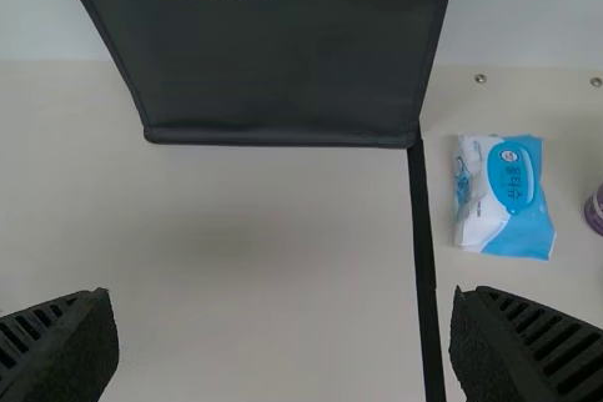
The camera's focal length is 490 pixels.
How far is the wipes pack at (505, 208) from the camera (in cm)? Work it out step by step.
Actual size ≈ 11.6 cm
Edge pixels: (504, 255), (507, 138)
Size in the image = √((507 - 504)² + (255 - 138)²) = 117 px
Distance from the camera = focal length × actual size / size in the image = 490 × 11.6 / 117 = 48.6 cm
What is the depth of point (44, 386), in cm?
8.3
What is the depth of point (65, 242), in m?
0.483
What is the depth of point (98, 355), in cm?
10.5
